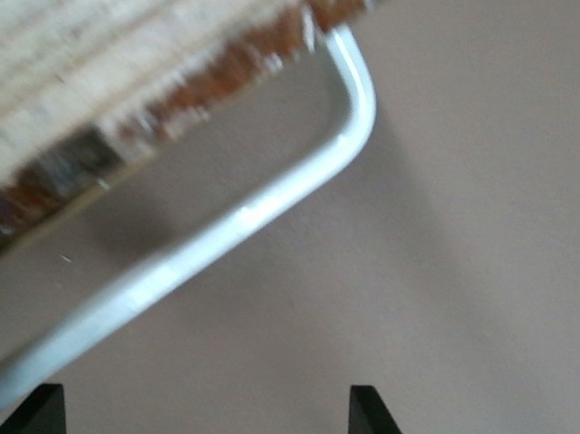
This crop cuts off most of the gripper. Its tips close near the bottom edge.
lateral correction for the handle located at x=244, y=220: Right
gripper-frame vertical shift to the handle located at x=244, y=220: 7 cm up
